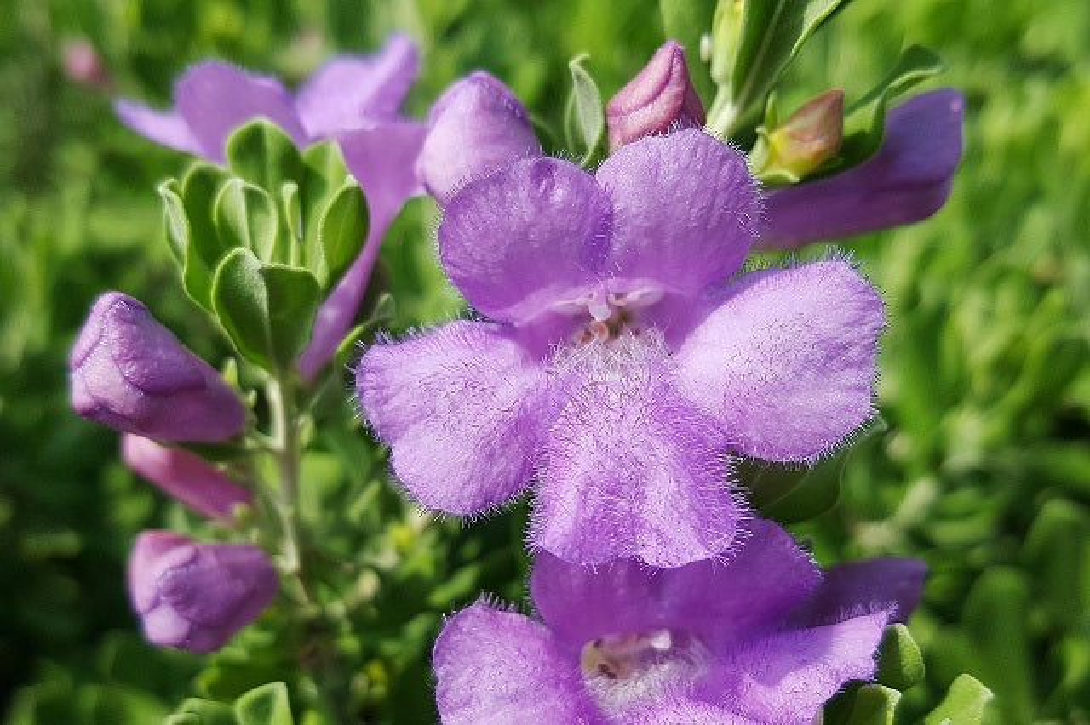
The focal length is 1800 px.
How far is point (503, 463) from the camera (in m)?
0.08
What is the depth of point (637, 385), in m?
0.09
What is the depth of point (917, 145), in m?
0.10
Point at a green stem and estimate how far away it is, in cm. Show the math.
Position in the image: (288, 479)
Endpoints: (280, 375), (300, 603)
Apparent size = √((300 − 280)² + (603 − 375)²) = 229 px
Physical size ≈ 1.3 cm
Depth = focal length × physical size ÷ apparent size = 1800 × 1.3 ÷ 229 = 10.2 cm
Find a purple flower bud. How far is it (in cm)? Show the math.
Position in the image: (876, 179)
Endpoints: (758, 247), (961, 123)
Apparent size = √((961 − 758)² + (247 − 123)²) = 238 px
Physical size ≈ 1.3 cm
Depth = focal length × physical size ÷ apparent size = 1800 × 1.3 ÷ 238 = 9.8 cm
